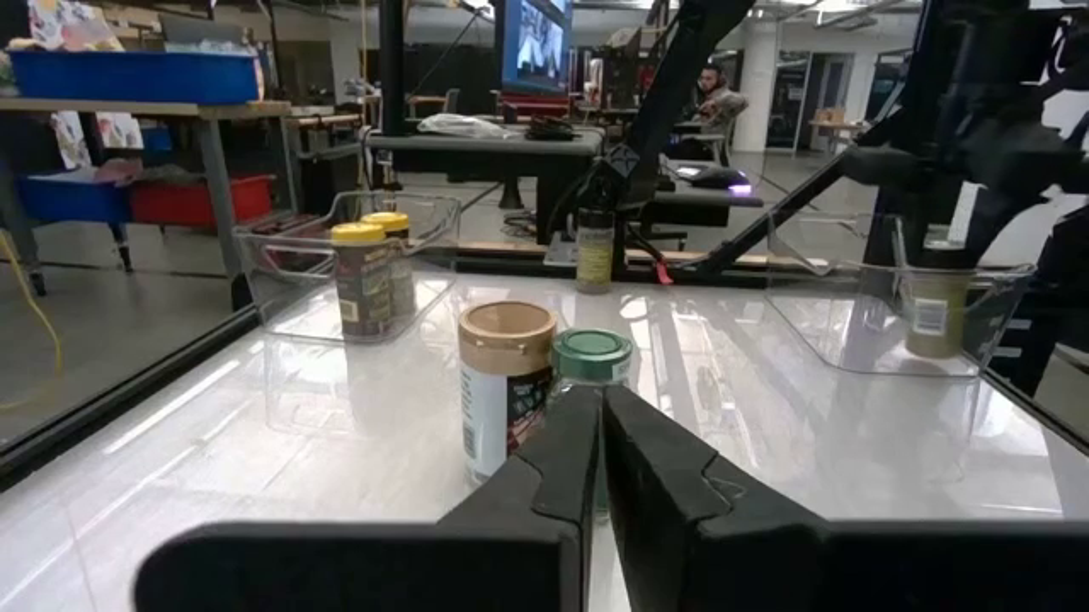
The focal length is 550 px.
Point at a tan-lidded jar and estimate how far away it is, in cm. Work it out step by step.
Position in the image: (504, 328)
Opposite edges: (461, 391), (547, 391)
Apparent size = 547 - 461 = 86 px
Actual size ≈ 4.9 cm
Distance = focal length × actual size / apparent size = 550 × 4.9 / 86 = 31.3 cm
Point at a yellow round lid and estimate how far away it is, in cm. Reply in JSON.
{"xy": [349, 232], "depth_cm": 52.5}
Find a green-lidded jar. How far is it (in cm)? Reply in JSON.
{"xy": [591, 351], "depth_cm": 29.0}
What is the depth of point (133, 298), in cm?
302.2
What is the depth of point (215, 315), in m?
2.838
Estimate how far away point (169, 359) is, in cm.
49.5
